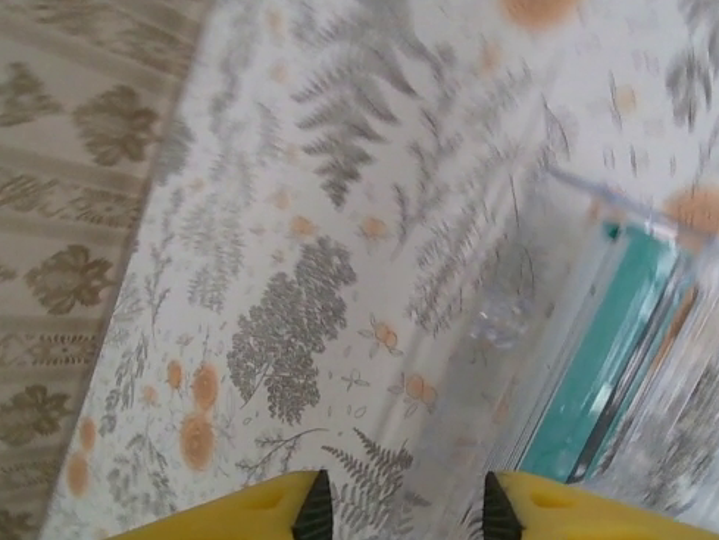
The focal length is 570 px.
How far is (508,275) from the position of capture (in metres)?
0.28

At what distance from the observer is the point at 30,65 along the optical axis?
1.405 feet

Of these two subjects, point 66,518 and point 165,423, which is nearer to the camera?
point 165,423

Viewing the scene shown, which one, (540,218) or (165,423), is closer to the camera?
(540,218)

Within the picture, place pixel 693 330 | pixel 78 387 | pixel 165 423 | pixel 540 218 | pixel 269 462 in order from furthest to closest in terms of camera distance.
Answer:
pixel 78 387, pixel 165 423, pixel 269 462, pixel 540 218, pixel 693 330

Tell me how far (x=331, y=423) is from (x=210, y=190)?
201 millimetres

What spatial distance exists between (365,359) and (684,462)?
0.17 meters

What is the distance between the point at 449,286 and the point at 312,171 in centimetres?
12.7

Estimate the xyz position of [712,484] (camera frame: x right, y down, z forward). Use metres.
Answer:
(0.139, 0.085, 0.213)

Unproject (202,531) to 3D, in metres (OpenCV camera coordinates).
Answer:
(-0.020, 0.033, 0.072)

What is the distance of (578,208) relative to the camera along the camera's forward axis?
25.9 cm

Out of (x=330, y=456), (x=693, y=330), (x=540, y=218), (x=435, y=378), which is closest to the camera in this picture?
(x=693, y=330)

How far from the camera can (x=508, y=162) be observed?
0.28m

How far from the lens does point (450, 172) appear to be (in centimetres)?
30.5

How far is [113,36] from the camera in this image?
1.496 feet

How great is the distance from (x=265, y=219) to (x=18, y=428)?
34.6cm

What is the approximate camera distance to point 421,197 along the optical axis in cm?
31.5

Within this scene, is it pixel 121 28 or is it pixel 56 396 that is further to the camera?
pixel 56 396

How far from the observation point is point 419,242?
12.33 inches

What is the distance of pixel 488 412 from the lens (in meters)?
0.28

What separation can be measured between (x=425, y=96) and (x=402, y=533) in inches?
9.41

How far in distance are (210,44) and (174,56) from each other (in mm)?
57

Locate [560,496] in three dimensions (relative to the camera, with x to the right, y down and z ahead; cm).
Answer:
(2.8, 3.2, 7.7)
